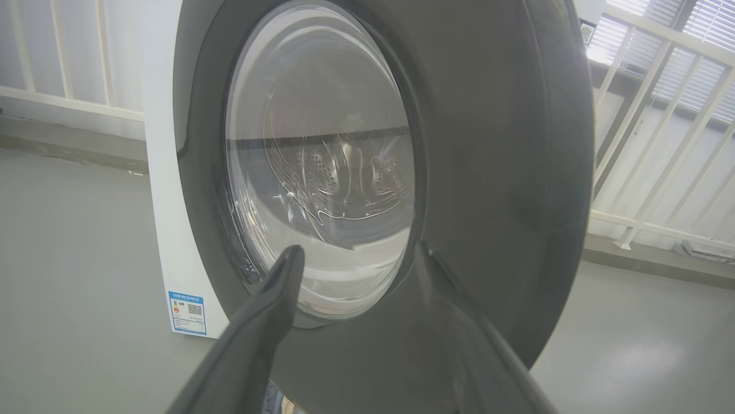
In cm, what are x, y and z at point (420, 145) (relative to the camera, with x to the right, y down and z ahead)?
(2.7, -4.2, 15.1)

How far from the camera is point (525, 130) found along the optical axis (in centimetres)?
11.9

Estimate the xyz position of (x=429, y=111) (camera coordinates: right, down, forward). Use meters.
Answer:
(0.030, -0.057, 0.142)

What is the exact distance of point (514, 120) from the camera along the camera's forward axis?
120 mm

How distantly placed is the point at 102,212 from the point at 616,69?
7.041ft

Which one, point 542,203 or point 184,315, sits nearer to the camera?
point 542,203

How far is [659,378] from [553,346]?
0.34 meters

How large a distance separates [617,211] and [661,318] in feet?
2.03

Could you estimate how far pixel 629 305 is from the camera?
1.14 meters

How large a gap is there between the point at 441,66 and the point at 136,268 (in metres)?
0.92

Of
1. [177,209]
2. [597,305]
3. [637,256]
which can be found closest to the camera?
[177,209]

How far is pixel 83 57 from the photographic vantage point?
1.11 m

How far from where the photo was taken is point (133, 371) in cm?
51.1

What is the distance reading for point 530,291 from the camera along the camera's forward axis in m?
0.13

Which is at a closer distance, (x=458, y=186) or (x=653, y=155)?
(x=458, y=186)

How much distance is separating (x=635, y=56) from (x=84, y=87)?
2.46 metres

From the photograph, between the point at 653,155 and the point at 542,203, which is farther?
the point at 653,155

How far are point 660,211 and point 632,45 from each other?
888 millimetres

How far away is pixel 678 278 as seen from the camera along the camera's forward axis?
1478mm

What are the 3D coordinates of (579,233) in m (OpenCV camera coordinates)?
(0.090, 0.005, 0.118)

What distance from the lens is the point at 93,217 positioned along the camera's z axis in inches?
34.90

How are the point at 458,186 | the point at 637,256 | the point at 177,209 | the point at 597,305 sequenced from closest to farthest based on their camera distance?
the point at 458,186 < the point at 177,209 < the point at 597,305 < the point at 637,256

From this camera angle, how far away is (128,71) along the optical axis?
1.15m
